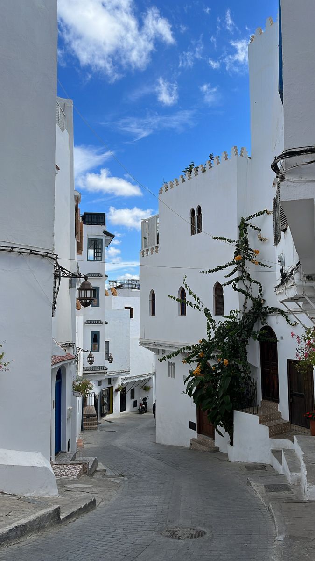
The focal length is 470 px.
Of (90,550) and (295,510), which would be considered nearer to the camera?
(90,550)

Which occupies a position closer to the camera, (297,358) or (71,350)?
(297,358)

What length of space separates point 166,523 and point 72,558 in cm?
231

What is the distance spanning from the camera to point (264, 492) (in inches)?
349

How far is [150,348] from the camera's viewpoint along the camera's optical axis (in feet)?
65.8

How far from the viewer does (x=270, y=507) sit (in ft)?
24.2

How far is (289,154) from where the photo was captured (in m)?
5.14

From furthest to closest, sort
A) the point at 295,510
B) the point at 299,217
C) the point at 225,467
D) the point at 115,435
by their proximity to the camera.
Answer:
1. the point at 115,435
2. the point at 225,467
3. the point at 295,510
4. the point at 299,217

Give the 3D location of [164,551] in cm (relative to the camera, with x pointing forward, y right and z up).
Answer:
(581, 9, -336)

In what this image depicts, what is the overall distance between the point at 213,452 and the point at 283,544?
35.3 feet

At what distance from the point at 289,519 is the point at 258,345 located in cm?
883

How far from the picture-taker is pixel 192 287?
17.5 meters

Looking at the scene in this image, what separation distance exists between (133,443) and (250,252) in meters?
10.3

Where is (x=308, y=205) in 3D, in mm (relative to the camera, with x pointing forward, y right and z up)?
(5113, 1649, 817)

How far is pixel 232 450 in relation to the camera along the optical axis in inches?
556

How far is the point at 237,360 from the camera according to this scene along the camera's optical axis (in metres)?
14.3

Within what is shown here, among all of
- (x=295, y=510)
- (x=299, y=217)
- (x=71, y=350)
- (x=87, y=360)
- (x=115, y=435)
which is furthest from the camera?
(x=87, y=360)

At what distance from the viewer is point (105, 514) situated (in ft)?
24.6

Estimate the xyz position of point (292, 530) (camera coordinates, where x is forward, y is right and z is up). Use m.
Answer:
(6.02, 1.73, -3.21)

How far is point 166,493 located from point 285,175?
293 inches

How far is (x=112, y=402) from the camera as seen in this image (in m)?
34.2

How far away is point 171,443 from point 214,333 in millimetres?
5954
